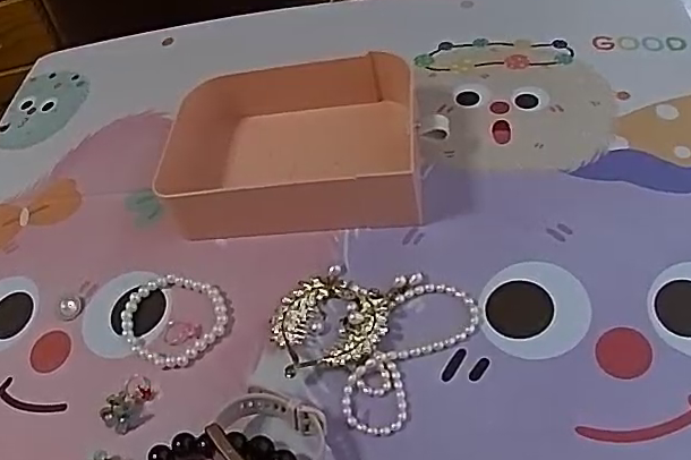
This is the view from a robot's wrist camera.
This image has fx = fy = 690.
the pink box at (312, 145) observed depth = 50.8 centimetres
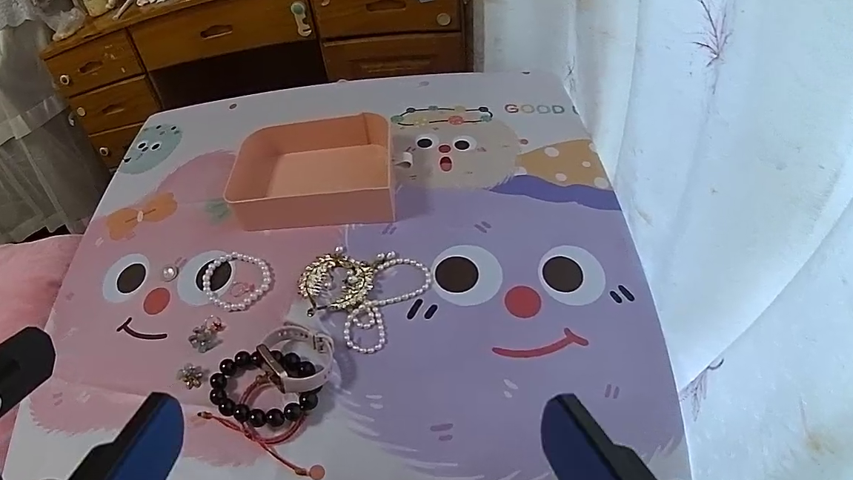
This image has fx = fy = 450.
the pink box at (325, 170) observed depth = 52.4 centimetres
